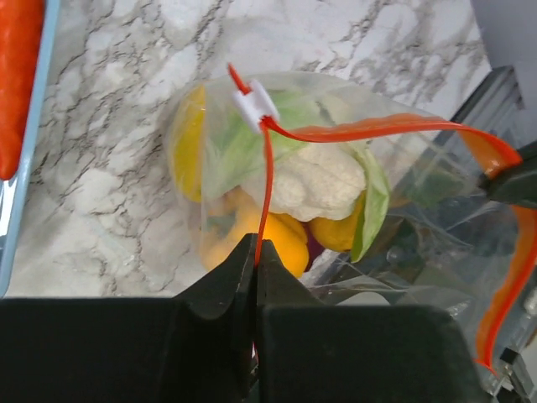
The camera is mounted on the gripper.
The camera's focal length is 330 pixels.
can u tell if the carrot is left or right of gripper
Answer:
The carrot? left.
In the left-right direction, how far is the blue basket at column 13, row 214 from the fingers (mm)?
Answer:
Estimate: 144 millimetres to the left.
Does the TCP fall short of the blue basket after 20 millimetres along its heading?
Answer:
yes
